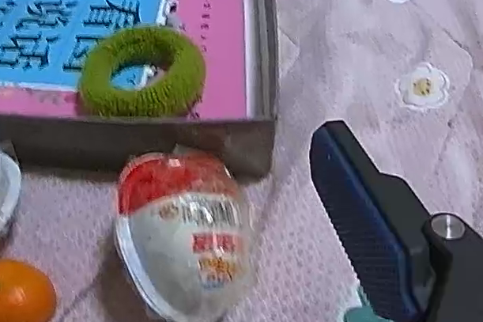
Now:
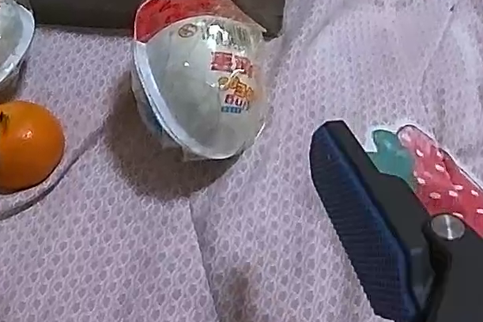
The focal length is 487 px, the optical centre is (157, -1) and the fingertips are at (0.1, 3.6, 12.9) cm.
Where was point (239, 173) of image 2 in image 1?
out of view
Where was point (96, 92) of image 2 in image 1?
[85, 246]
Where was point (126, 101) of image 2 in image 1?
[114, 260]
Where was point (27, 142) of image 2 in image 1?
[18, 306]
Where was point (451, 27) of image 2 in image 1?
[448, 146]
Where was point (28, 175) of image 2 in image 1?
out of view
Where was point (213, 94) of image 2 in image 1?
[194, 274]
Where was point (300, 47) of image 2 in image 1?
[289, 190]
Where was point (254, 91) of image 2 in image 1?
[236, 264]
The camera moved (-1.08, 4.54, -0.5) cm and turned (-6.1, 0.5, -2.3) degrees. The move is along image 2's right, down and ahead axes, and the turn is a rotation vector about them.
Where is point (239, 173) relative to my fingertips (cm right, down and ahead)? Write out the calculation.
In image 1: out of view, so can't triangulate
Depth by eye ≈ 17.1 cm
Right of the camera ≈ 3.1 cm
Down from the camera ≈ 6.5 cm
Offset = (right, down, depth) − fingertips = (3.1, 6.5, 17.1) − (0.1, 3.6, 12.9) = (3.0, 2.9, 4.2) cm
Would closing now pinch that exact spot? no
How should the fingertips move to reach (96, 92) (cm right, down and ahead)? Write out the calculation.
In image 1: (85, 246)
Lens distortion: too large to triangulate
Depth by eye ≈ 21.1 cm
Right of the camera = (x − centre x) × depth ÷ focal length = (96 − 157) × 21.1 ÷ 487 = -2.6 cm
Down from the camera = (y − centre y) × depth ÷ focal length = (92 − (-1)) × 21.1 ÷ 487 = 4.0 cm
Offset = (right, down, depth) − fingertips = (-2.6, 4.0, 21.1) − (0.1, 3.6, 12.9) = (-2.7, 0.4, 8.2) cm
Would closing now pinch that exact spot? no
